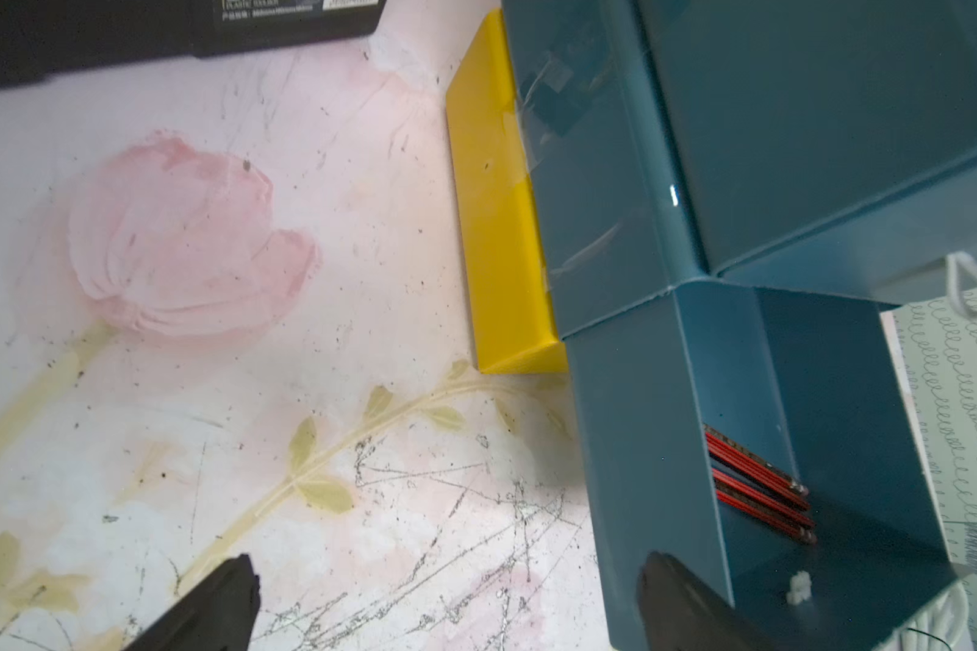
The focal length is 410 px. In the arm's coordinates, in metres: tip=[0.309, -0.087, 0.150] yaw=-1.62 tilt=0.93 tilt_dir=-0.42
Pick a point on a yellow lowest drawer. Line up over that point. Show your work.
Yellow lowest drawer: at (497, 247)
Where the gripper would land: (334, 548)
Error right in the image ≈ 0.065 m
Error up in the image ≈ 0.148 m
Image right, in the arm's axes = (cos(yaw), sin(yaw)) = (cos(-1.62), sin(-1.62)) = (-0.049, -0.999)
Image up, in the arm's axes = (-sin(yaw), cos(yaw)) = (0.999, -0.049)
Move = error right × image right + error up × image up = 0.065 × (-0.049, -0.999) + 0.148 × (0.999, -0.049) = (0.145, -0.072) m
Goal = tip + move = (0.309, -0.087) + (0.145, -0.072) = (0.454, -0.159) m
Distance to move = √(0.145² + (-0.072)²) = 0.162 m
Lined up before moving (within 0.02 m)? 0.162 ≥ 0.02, so no
